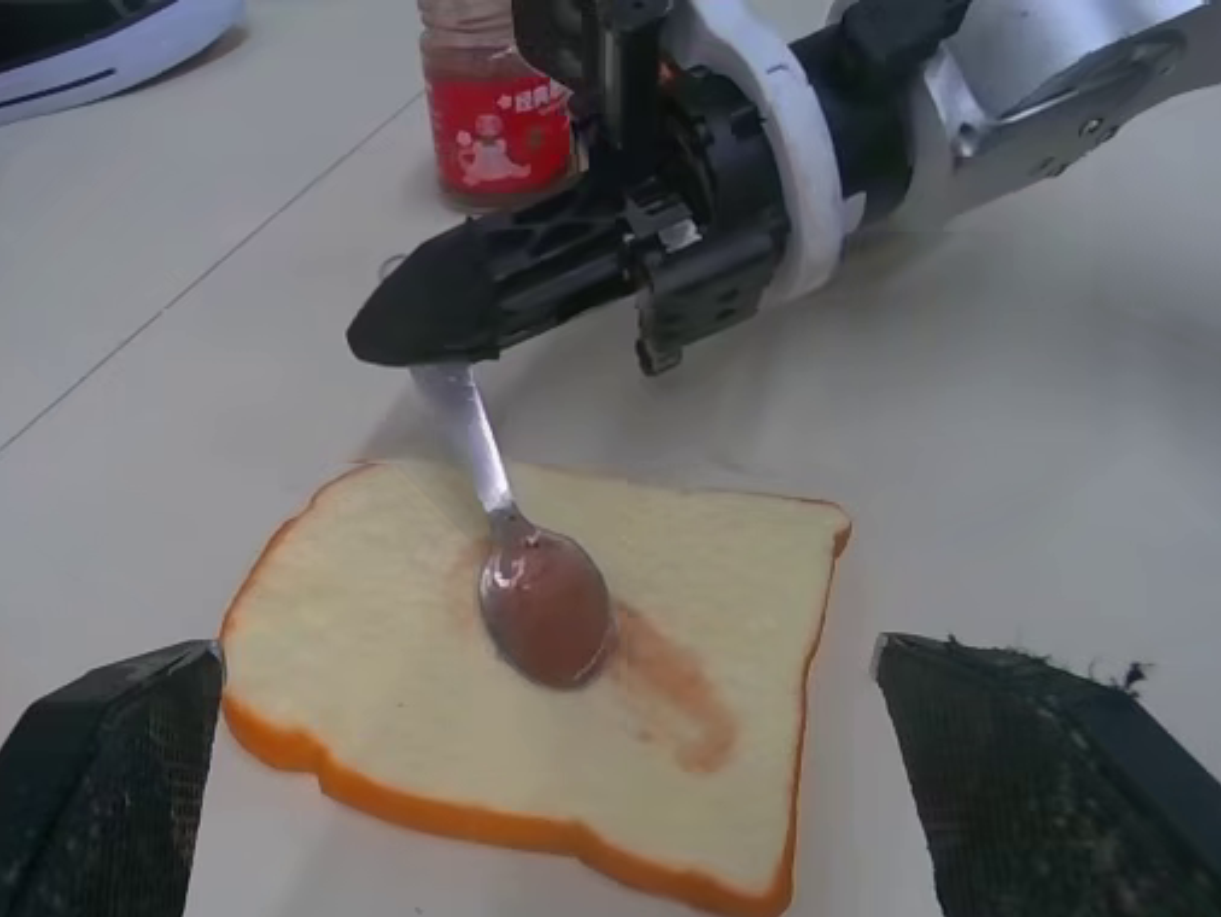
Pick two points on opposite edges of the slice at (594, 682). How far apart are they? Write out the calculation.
Real size ≈ 14.2 cm
Opposite edges: (223, 625), (802, 715)
Size in the image = √((802 − 223)² + (715 − 625)²) = 586 px
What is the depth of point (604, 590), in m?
0.224
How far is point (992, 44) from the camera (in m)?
0.214
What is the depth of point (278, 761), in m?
0.222
